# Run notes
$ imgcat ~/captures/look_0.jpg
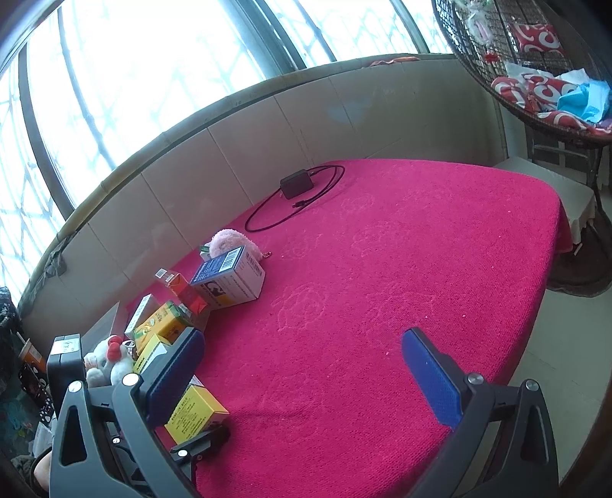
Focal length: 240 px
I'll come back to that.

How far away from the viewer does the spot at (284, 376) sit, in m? The spot at (284, 376) has a depth from the camera of 0.180 meters.
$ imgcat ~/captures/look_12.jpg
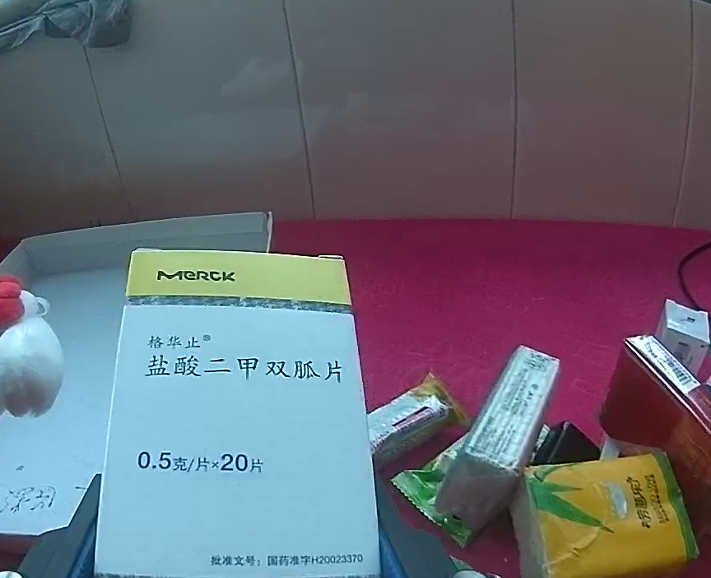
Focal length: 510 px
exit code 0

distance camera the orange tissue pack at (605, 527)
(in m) The orange tissue pack at (605, 527) sits 0.162 meters from the camera.
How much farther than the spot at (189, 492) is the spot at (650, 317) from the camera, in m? The camera's distance to the spot at (650, 317) is greater than its distance to the spot at (189, 492) by 0.273 meters.
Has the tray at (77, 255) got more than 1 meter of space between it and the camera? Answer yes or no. No.
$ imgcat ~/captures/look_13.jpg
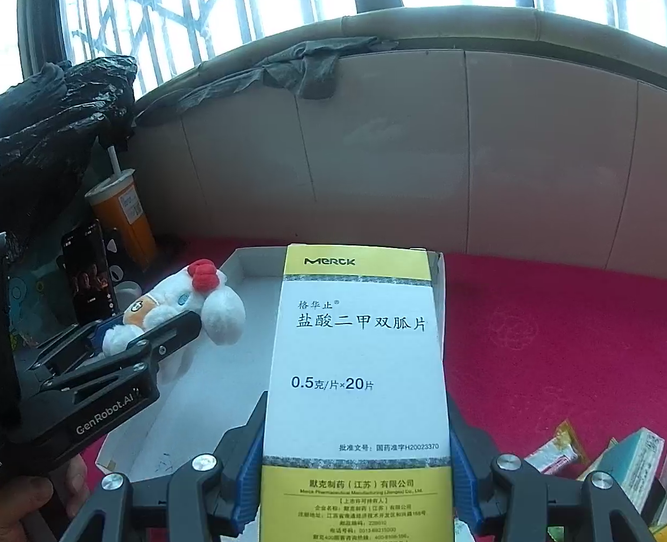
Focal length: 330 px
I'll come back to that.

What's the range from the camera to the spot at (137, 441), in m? In camera coordinates, the spot at (137, 441) has a depth of 0.241 meters.
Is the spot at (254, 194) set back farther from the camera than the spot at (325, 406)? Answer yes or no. Yes.
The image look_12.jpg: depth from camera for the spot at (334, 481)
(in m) The distance between the lens and the spot at (334, 481) is 0.097 meters.
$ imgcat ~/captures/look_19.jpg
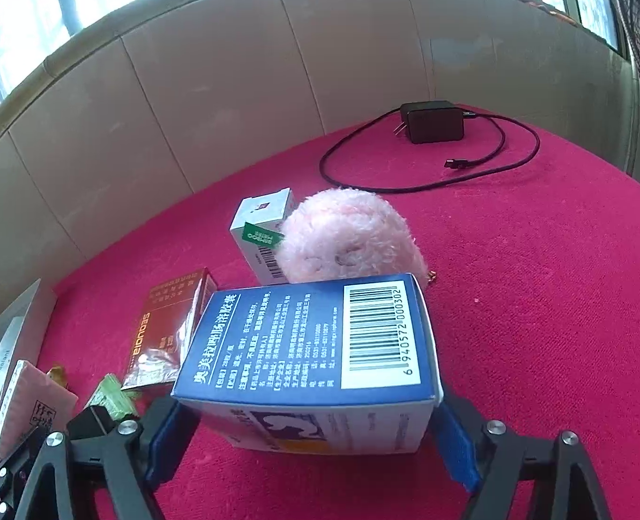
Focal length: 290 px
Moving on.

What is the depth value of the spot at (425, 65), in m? The spot at (425, 65) lies at roughly 0.371 meters from the camera.
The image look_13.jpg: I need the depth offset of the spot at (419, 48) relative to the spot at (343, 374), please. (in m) With the spot at (343, 374) set to zero depth, the spot at (419, 48) sits at 0.203 meters.
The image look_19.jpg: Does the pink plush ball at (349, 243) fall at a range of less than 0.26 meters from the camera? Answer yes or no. Yes.
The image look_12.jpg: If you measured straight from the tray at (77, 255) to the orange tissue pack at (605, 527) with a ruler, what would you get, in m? The tray at (77, 255) and the orange tissue pack at (605, 527) are 0.473 meters apart.
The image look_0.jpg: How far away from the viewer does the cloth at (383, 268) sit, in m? By my estimate, the cloth at (383, 268) is 0.225 meters from the camera.
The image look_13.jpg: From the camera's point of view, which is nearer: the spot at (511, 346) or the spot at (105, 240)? Checking the spot at (511, 346) against the spot at (105, 240), the one with less depth is the spot at (511, 346).
